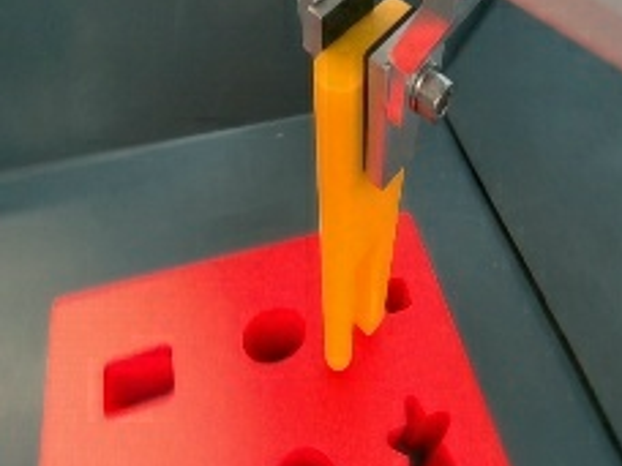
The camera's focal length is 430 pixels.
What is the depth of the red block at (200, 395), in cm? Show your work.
Actual span ≈ 23.5 cm
Edges: (47, 395), (481, 395)
Apparent span = 481 − 47 = 434 px
Depth = focal length × actual span ÷ apparent span = 430 × 23.5 ÷ 434 = 23.3 cm
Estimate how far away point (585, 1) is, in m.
0.07
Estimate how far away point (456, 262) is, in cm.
35.2
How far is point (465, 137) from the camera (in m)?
0.41
